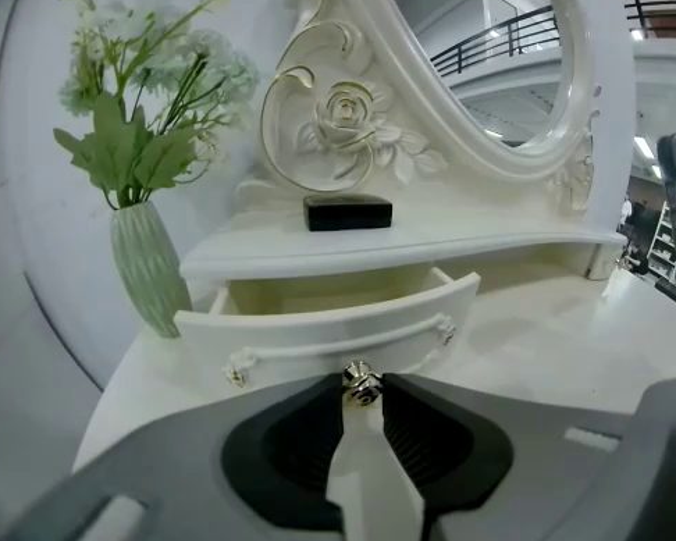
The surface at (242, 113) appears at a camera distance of 168 mm.
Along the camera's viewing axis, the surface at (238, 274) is 117 mm out.
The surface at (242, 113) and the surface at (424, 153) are 205 mm apart.
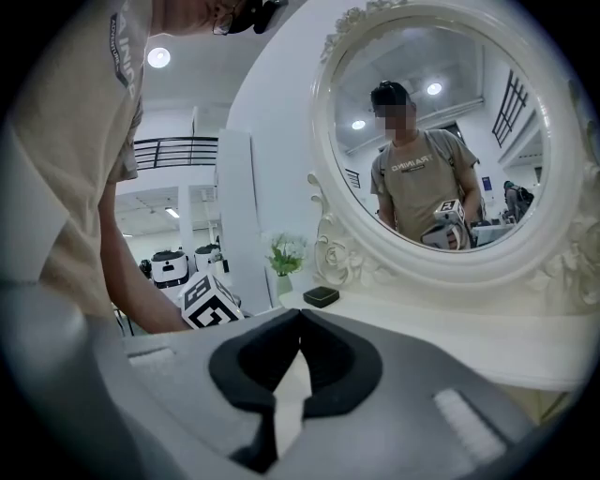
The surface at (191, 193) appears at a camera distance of 2649 mm.
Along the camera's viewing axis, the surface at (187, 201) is 2387 mm out.
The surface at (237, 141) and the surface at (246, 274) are 1019 mm apart.
